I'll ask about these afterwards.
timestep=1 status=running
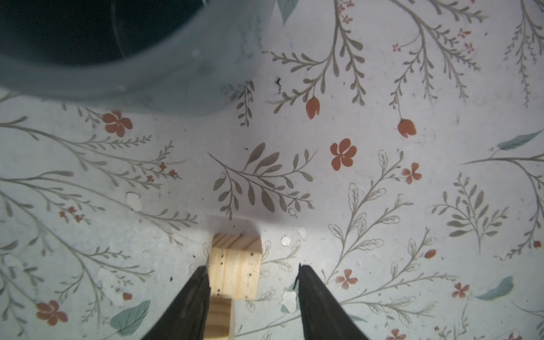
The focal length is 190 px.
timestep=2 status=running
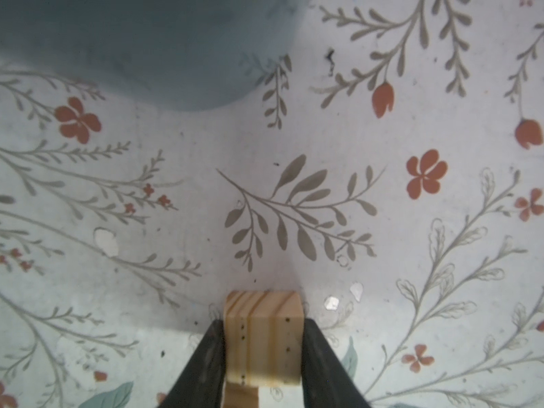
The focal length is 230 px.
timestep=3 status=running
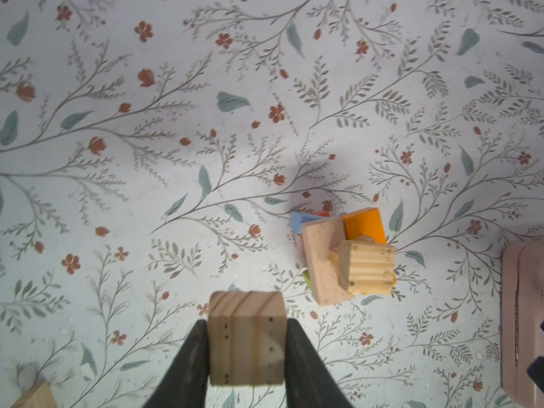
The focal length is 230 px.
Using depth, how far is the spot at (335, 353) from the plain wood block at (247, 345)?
About 20.7 centimeters apart.
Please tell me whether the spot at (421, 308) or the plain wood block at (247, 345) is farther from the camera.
Looks like the spot at (421, 308).
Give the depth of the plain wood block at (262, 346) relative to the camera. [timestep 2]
About 8.3 centimeters from the camera.
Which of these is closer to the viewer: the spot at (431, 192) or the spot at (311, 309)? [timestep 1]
The spot at (311, 309).
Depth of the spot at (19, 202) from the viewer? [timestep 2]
Somewhere near 8.4 centimeters.
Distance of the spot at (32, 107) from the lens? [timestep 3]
The spot at (32, 107) sits about 18.5 centimeters away.
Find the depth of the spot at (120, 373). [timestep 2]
I'd estimate 10.3 centimeters.
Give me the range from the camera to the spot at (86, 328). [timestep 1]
Depth: 12.8 centimeters.
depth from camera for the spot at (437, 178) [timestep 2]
Maybe 8.9 centimeters.
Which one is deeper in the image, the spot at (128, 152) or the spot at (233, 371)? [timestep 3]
The spot at (128, 152) lies farther out.
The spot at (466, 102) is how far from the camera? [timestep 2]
Close to 8.4 centimeters.
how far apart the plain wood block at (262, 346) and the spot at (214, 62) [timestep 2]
It's about 9.4 centimeters.
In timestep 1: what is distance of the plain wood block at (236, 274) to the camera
It's roughly 10.8 centimeters from the lens.
